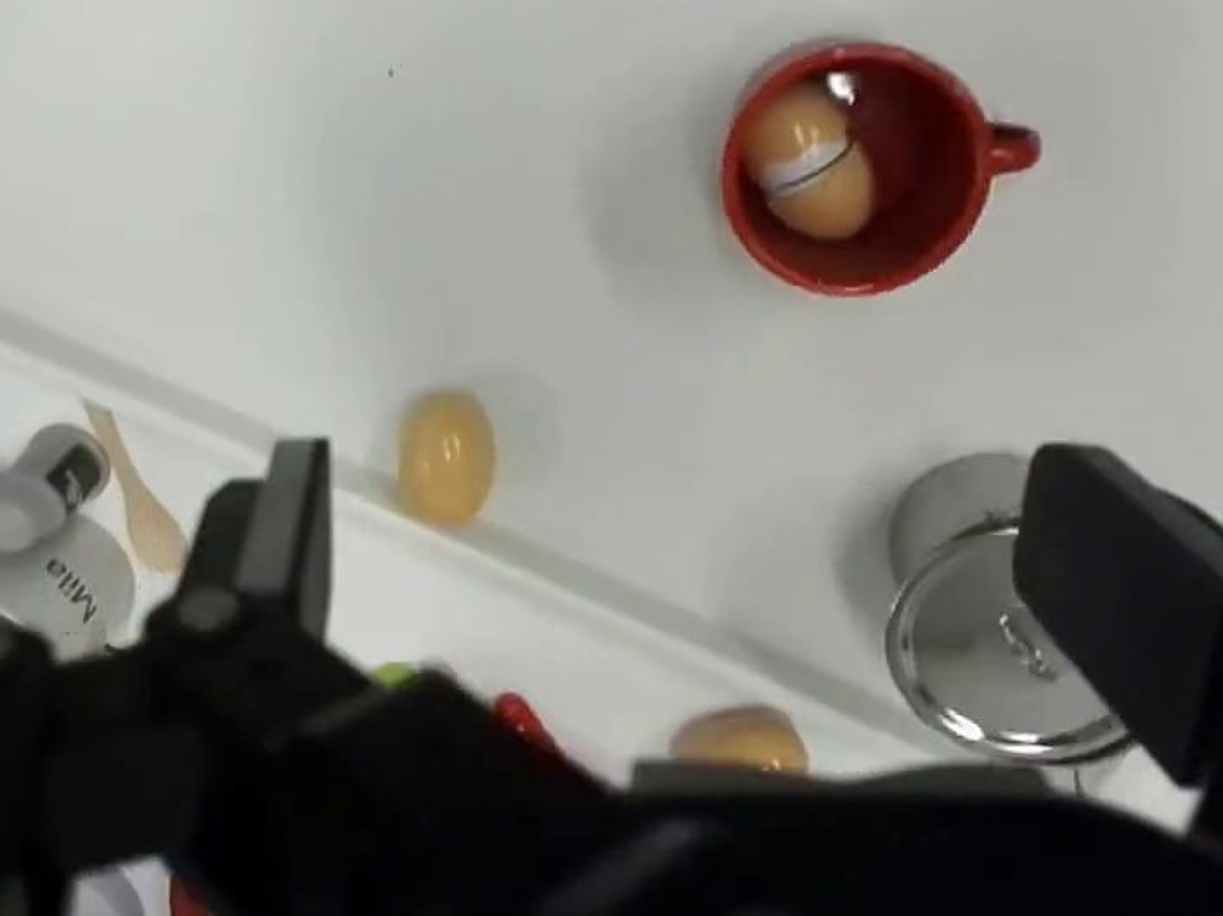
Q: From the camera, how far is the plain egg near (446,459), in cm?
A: 57.0
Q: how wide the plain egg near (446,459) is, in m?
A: 0.046
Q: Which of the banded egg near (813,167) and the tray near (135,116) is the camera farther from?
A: tray
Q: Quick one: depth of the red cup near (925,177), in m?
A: 0.481
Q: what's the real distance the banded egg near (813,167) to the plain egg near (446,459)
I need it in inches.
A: 8.0
